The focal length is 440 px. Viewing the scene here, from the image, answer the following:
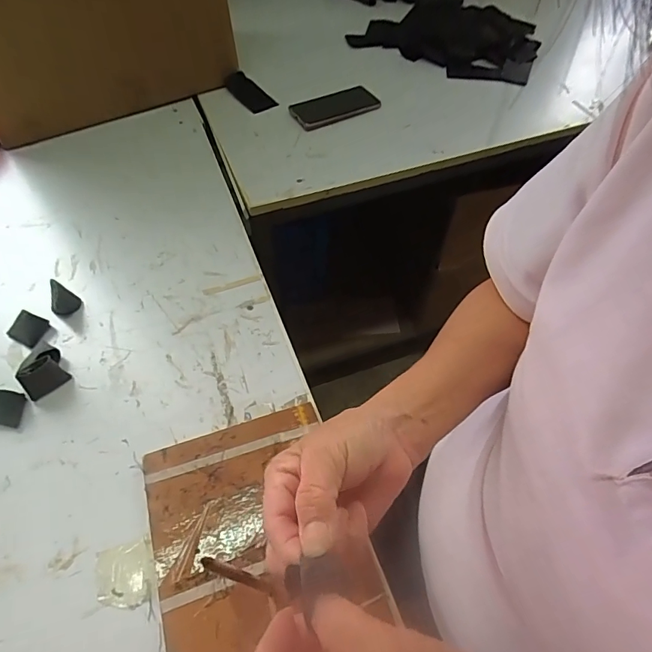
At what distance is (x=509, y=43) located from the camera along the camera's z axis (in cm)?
94.0

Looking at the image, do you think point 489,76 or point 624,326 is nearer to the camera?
point 624,326

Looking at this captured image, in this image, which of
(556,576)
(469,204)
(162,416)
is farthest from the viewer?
(469,204)

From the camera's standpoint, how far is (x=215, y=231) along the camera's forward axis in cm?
63.1

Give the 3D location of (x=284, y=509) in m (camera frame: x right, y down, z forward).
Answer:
(-0.023, 0.101, 0.241)

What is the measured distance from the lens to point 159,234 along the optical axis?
0.629 m

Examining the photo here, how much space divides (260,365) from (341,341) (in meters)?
0.756

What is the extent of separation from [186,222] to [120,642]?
509 millimetres

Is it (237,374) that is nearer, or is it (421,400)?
(421,400)

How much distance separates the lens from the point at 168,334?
0.536 metres

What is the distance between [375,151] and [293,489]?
2.112 feet

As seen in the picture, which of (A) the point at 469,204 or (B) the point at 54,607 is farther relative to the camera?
(A) the point at 469,204

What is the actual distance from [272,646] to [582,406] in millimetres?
194

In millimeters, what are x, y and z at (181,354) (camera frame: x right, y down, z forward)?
(-171, 34, 516)

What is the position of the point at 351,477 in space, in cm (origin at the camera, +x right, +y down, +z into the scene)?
(1.4, 8.5, 24.7)

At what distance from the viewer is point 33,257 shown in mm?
594

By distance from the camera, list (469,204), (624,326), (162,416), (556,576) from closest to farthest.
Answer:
1. (624,326)
2. (556,576)
3. (162,416)
4. (469,204)

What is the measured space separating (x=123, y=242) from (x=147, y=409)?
0.912ft

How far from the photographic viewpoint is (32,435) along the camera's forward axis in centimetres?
45.8

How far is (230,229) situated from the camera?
2.085 ft

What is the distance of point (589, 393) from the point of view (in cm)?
23.1

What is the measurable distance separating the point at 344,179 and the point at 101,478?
1.758 feet

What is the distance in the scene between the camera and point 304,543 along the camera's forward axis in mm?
219
